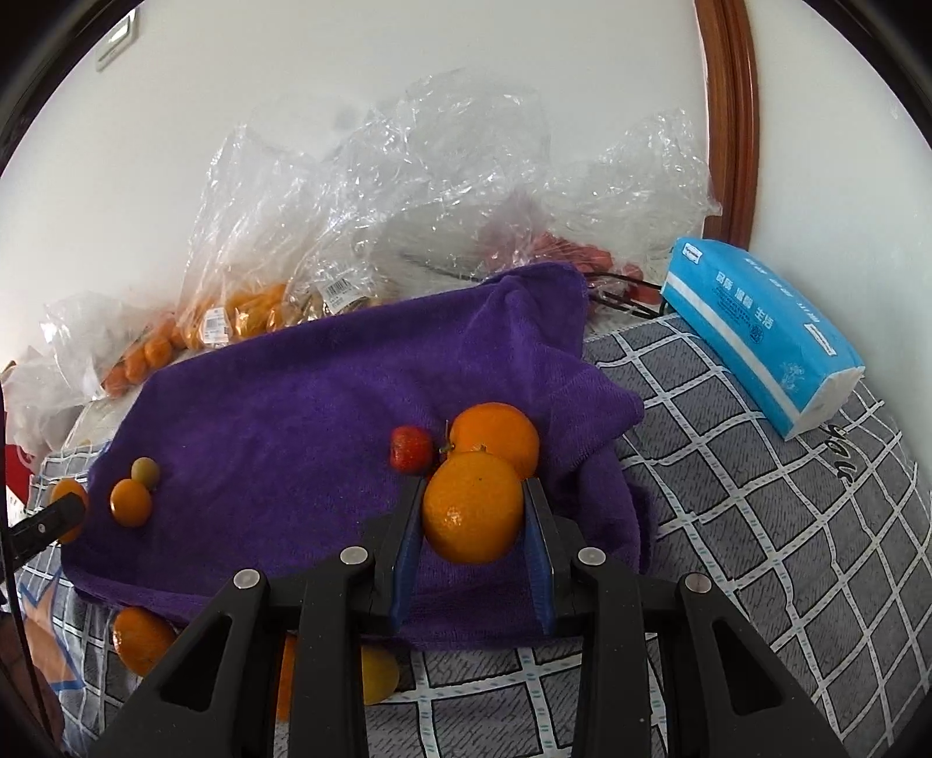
Input: If a ripple spread out evenly in all directions from the camera, which object would it pass first, the orange at pixel <473, 501> or the blue tissue pack?
a) the blue tissue pack
b) the orange
Output: b
Input: From the camera's angle, does the small red fruit at pixel <412, 446> head right if it's pushed away from the blue tissue pack?
a) yes
b) no
Output: b
Input: Would the blue tissue pack be left of centre in a horizontally flipped copy of this image?
a) yes
b) no
Output: a
Input: With focus locked on the orange at pixel <473, 501>, does the blue tissue pack sit behind the focus or in front of the focus?
a) behind the focus
b) in front of the focus
Output: a
Input: If the photo is rotated 90 degrees clockwise, which ends up farther left: the blue tissue pack or the orange at pixel <473, 501>?
a) the orange
b) the blue tissue pack
Output: a
